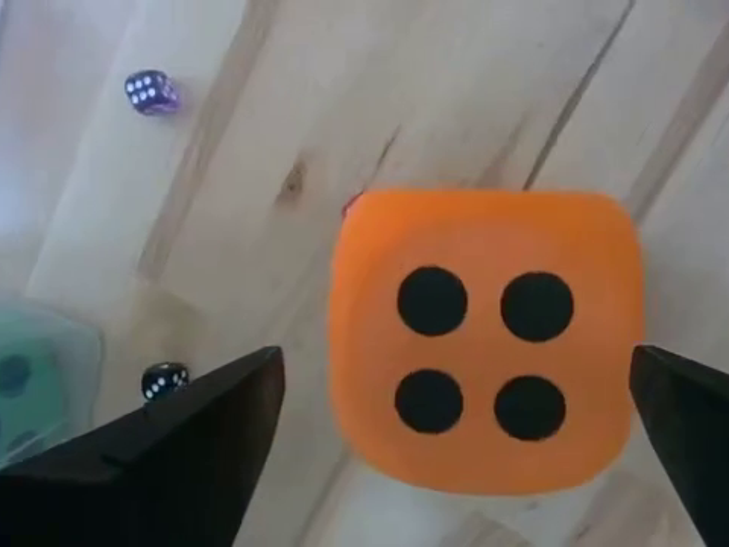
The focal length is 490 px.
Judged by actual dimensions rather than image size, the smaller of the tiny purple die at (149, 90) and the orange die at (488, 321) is the tiny purple die.
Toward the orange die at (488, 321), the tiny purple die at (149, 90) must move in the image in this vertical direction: down.
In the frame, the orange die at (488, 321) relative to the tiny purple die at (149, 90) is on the right.
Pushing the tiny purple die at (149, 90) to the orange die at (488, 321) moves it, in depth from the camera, closer
